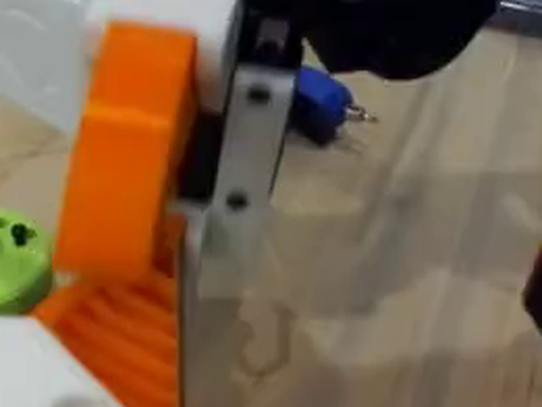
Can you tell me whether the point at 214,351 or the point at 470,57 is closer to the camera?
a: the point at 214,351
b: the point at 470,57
a

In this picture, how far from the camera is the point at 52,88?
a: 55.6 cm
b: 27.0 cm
b

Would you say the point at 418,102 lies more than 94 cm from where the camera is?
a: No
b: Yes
a

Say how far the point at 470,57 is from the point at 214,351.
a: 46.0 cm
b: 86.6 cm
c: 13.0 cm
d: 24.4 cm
a

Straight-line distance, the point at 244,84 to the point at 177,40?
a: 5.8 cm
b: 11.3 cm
a

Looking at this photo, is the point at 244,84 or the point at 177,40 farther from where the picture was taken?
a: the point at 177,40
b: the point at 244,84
b

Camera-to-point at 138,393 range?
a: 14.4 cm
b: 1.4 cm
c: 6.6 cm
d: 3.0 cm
a

